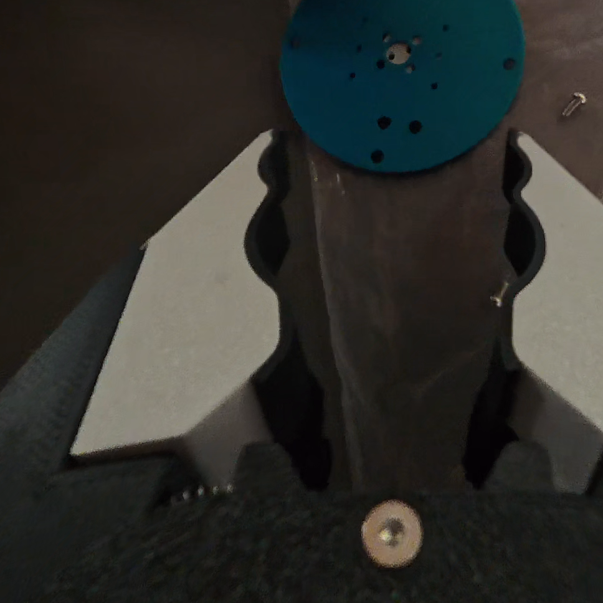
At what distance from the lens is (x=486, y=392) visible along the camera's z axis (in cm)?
14.3

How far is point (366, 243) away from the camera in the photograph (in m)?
0.155

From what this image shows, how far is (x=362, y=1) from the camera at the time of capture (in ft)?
0.491

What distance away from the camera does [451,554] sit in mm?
53

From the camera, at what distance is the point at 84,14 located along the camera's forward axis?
0.624ft

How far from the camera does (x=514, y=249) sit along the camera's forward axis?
103mm

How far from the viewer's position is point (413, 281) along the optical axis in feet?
0.495

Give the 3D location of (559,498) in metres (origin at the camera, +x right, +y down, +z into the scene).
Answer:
(0.028, 0.020, 0.054)

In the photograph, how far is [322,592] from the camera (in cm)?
5.3

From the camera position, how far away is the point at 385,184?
0.503 ft
